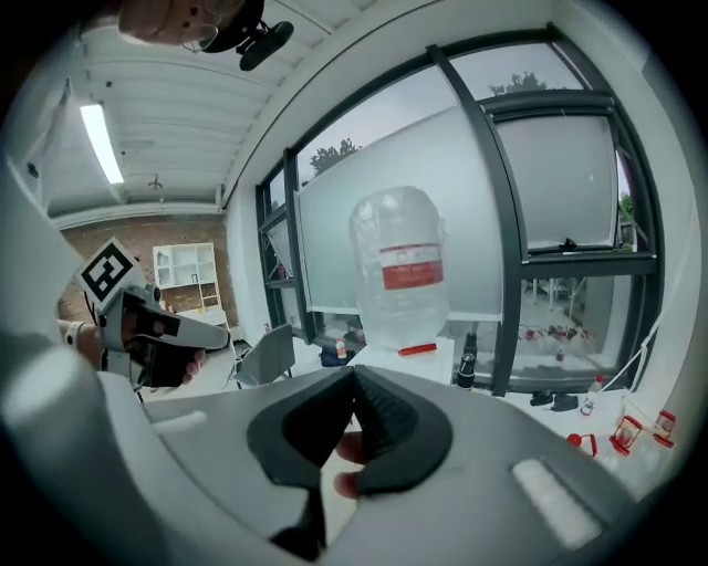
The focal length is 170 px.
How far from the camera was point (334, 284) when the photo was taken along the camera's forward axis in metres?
1.439

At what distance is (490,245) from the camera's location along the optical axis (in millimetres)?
668

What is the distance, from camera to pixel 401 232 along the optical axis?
1.199 ft

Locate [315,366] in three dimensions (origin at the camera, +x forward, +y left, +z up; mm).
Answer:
(1271, 305, -688)

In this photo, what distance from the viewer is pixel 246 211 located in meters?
2.054

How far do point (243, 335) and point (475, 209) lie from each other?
12.023ft

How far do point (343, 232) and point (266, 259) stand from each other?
1531 millimetres

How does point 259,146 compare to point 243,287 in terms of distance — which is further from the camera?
point 243,287

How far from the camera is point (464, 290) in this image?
2.596ft

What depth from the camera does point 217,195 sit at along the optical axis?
223.9cm

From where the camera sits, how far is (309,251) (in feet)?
5.270

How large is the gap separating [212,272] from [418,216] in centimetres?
327.6

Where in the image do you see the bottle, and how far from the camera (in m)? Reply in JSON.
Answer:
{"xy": [399, 264], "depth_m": 0.373}

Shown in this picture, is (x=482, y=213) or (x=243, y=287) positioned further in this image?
(x=243, y=287)

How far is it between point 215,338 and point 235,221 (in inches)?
110.07

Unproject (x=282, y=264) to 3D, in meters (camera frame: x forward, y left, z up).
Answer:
(2.106, 0.932, 0.244)

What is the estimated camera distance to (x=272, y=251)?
7.525 feet

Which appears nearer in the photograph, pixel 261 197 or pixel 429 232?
pixel 429 232
